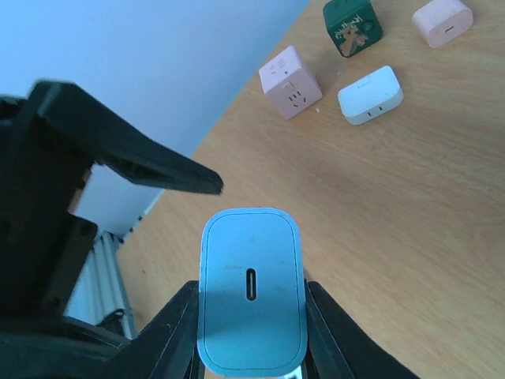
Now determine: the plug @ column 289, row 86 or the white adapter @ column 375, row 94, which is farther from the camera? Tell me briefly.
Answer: The plug.
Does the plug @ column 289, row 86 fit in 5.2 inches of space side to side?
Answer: Yes.
